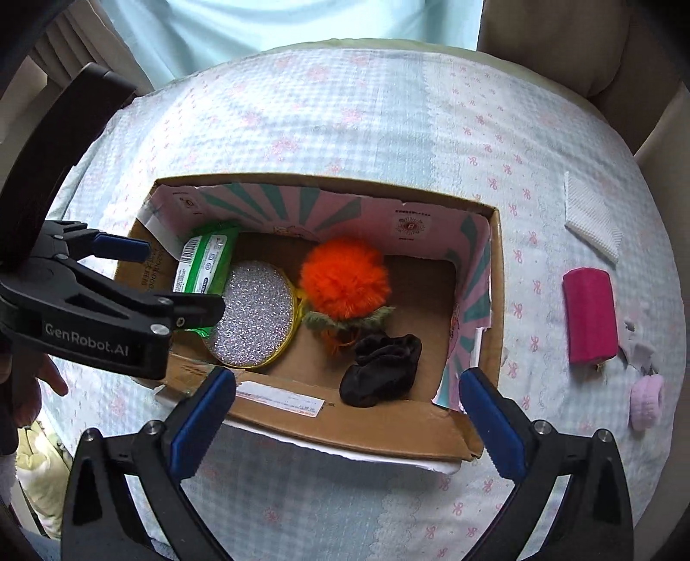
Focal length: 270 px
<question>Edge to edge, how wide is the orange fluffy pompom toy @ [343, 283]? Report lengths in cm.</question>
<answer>6.9 centimeters</answer>
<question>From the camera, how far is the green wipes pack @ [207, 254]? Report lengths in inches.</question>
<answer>9.2 inches</answer>
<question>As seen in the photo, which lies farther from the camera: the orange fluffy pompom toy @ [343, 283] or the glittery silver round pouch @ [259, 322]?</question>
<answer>the glittery silver round pouch</answer>
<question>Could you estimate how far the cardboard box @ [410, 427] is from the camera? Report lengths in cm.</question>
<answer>15.6 centimeters</answer>
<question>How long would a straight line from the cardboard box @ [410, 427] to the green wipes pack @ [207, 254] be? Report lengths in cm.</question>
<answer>23.3 centimeters</answer>
